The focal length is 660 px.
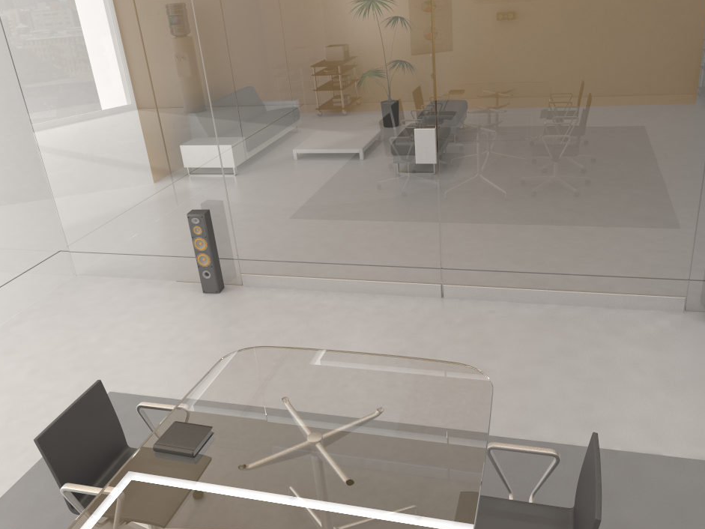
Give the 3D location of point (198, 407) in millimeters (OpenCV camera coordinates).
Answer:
(-666, 623, 2886)

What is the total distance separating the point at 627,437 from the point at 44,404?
354 cm

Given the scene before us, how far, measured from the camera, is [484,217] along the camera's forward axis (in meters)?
4.77

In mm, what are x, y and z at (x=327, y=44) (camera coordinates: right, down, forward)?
(-174, -1506, 4575)

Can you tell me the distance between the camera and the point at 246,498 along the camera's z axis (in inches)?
92.9

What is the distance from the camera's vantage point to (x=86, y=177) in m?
5.67

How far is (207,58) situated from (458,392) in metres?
3.27

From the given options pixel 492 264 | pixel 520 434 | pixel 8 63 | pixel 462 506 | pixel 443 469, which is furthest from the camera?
pixel 8 63

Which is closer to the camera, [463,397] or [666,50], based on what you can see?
[463,397]

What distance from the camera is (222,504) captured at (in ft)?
7.69

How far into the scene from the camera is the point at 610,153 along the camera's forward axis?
14.2 ft

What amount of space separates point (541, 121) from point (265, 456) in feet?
9.64

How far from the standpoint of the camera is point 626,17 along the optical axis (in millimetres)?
3973

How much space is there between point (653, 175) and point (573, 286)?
0.95 m

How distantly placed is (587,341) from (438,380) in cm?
190

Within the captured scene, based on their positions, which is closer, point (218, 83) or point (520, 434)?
point (520, 434)

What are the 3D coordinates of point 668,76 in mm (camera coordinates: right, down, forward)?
(1928, -1149, 4035)

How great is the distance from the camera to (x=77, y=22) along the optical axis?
200 inches

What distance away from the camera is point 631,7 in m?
3.94

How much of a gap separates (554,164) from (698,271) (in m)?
1.23

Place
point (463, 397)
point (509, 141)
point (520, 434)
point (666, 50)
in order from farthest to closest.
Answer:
1. point (509, 141)
2. point (666, 50)
3. point (520, 434)
4. point (463, 397)

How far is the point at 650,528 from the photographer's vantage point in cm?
295

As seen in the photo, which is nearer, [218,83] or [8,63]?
[218,83]
